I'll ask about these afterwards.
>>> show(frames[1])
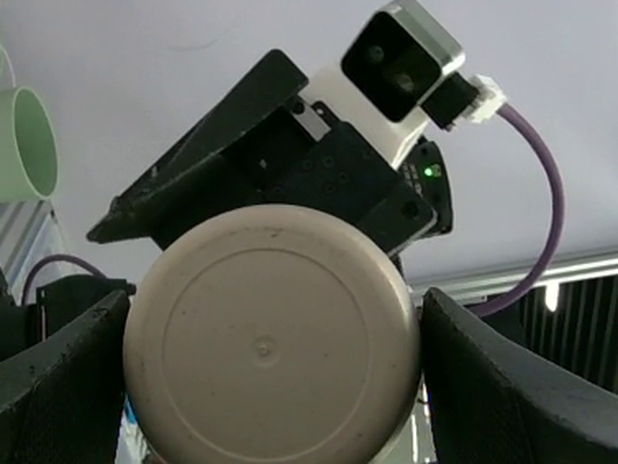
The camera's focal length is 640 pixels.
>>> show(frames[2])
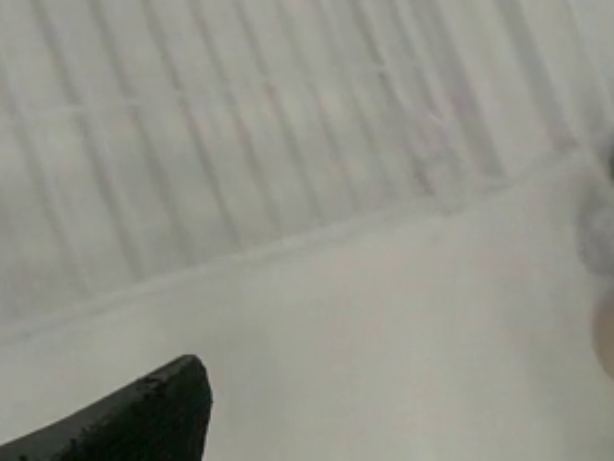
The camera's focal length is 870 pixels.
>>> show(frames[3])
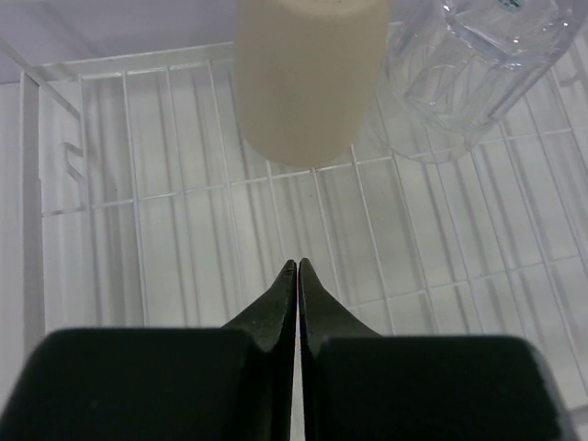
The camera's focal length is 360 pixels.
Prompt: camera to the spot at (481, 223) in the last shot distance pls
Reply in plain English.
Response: The depth is 264 millimeters.

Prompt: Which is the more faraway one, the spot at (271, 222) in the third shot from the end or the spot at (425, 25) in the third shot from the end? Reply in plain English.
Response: The spot at (425, 25) in the third shot from the end sits farther back.

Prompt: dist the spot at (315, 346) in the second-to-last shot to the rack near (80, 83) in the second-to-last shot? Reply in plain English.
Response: It comes to 167 millimeters.

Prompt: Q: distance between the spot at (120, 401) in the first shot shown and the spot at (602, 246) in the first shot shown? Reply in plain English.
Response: Close to 1000 millimeters.

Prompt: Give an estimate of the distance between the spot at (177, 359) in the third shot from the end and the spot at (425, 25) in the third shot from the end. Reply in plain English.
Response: Close to 211 millimeters.

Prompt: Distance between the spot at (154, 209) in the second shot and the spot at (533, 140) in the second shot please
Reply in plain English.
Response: 280 millimeters

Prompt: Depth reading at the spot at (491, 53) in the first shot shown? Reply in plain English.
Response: Looks like 809 millimeters.

